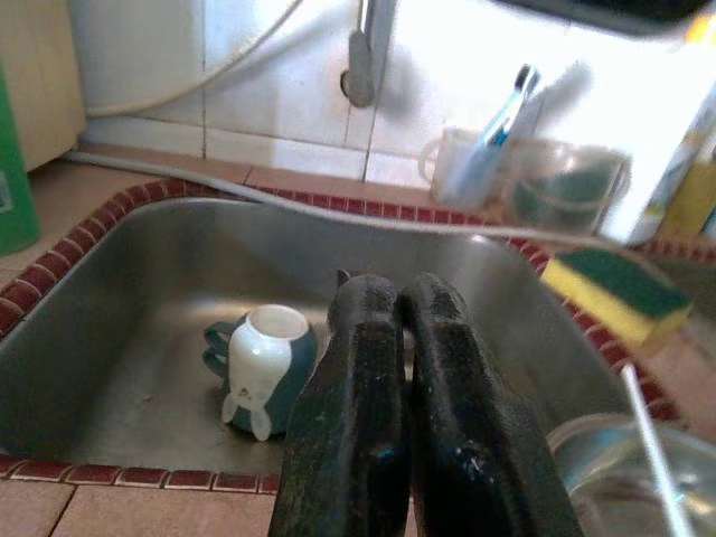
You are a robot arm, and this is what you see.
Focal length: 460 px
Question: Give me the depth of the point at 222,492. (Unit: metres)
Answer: The depth of the point at 222,492 is 0.187 metres.

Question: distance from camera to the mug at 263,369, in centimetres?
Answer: From the lens, the mug at 263,369 is about 37.4 centimetres away.

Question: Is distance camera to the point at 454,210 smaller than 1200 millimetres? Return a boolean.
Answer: True

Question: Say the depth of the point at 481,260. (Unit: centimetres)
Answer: The point at 481,260 appears at a camera distance of 48.8 centimetres.

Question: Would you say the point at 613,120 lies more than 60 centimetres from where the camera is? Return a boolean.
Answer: False

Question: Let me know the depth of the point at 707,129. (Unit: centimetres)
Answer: In camera coordinates, the point at 707,129 has a depth of 45.5 centimetres.

